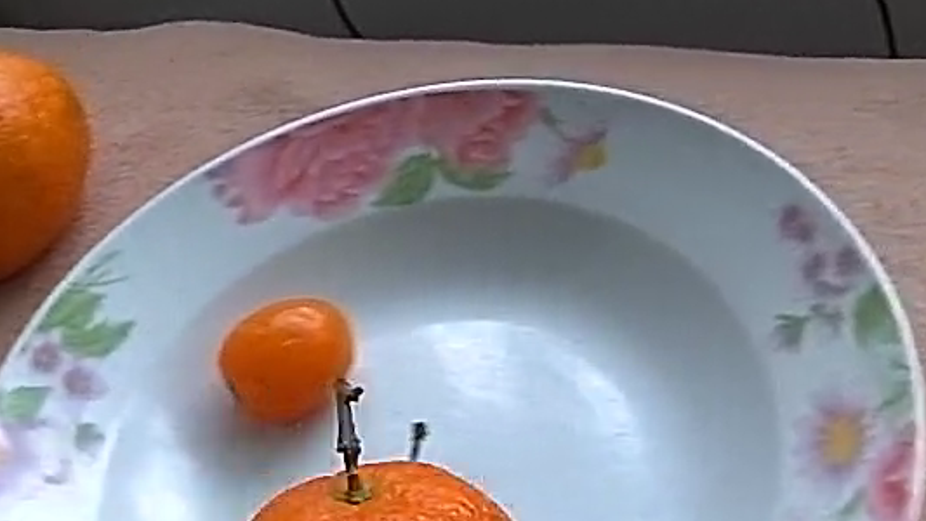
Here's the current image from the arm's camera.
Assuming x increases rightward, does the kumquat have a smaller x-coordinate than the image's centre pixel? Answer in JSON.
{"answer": "yes"}
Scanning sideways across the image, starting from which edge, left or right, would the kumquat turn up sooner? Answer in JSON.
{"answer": "left"}
